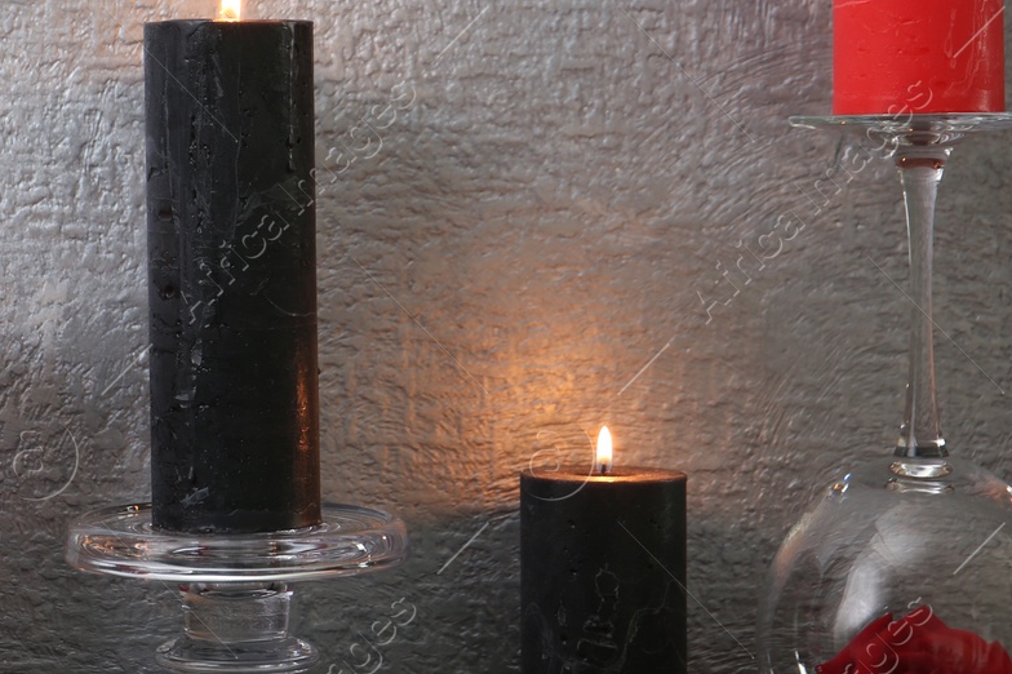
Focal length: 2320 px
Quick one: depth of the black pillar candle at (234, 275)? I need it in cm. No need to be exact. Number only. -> 71
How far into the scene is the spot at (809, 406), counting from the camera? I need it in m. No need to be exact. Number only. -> 0.80
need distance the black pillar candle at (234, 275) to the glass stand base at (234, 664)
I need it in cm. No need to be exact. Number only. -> 12
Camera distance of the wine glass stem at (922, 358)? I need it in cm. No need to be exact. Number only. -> 74
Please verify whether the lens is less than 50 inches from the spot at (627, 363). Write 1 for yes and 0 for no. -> 1
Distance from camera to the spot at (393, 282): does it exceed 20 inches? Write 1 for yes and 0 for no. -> 1
